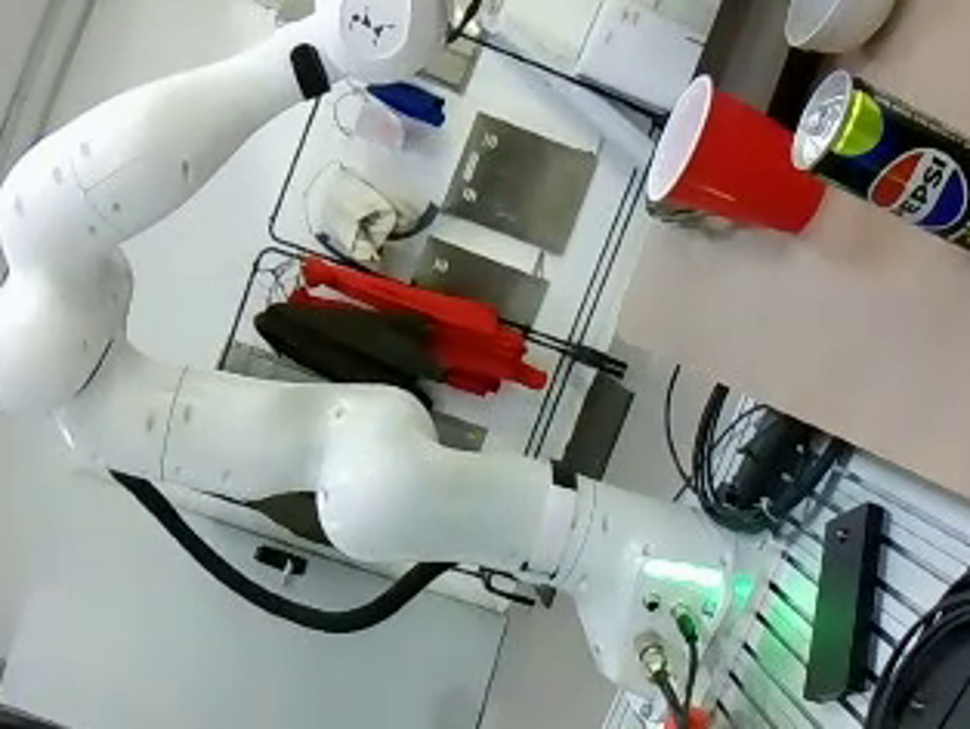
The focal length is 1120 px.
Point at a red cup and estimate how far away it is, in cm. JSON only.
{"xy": [727, 152], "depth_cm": 75.4}
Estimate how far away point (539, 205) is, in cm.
478.9
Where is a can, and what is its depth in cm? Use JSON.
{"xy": [875, 146], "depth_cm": 47.7}
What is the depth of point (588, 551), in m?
1.043
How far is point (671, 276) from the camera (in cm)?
108.6
